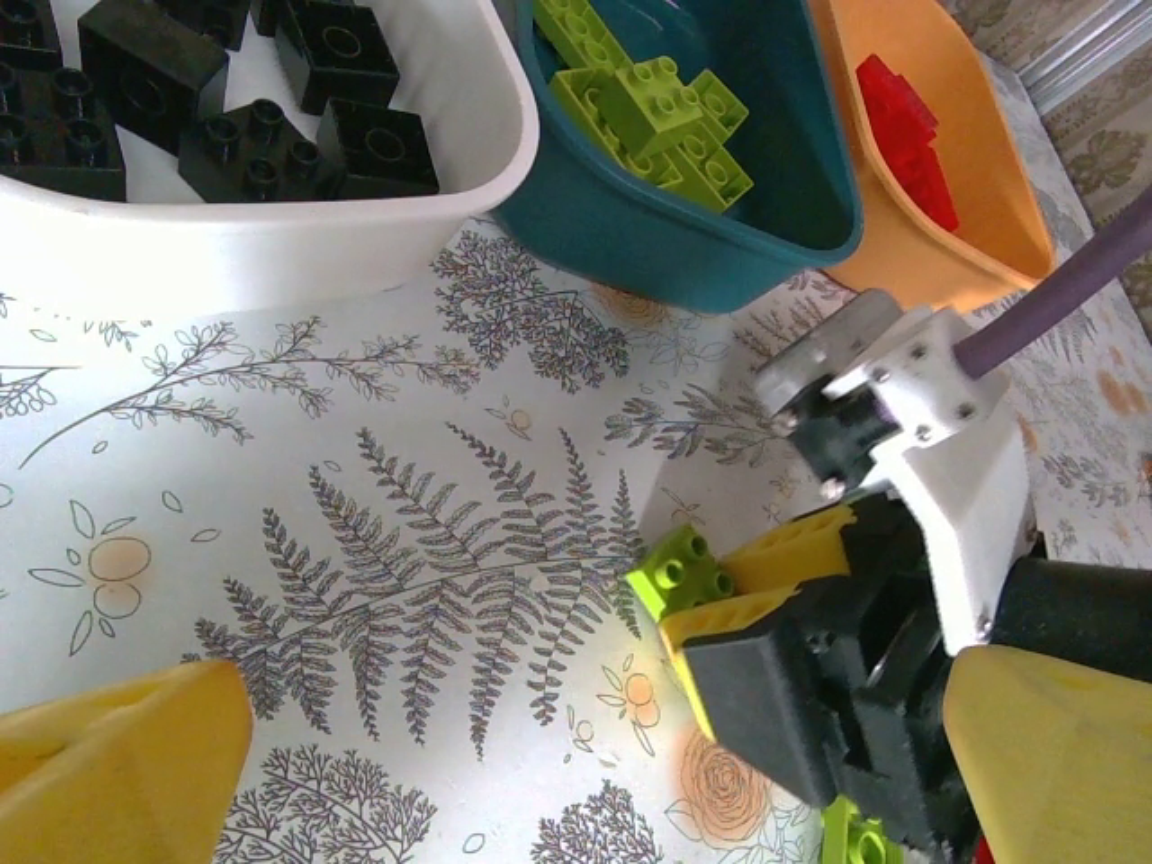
Which side edge of the frame is the orange tray at <969, 126> farthest from: right or left? Format: JSON
Answer:
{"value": "left"}
Suppose someone pokes the orange tray at <969, 126> so it slides right in the picture; does it go away from the centre or toward the centre of the frame? Format: JSON
Answer:
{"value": "away from the centre"}
To push the white tray at <166, 252> off the farther of the photo's left and right edges, which side of it do I poke, left or right? Format: JSON
Answer:
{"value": "left"}
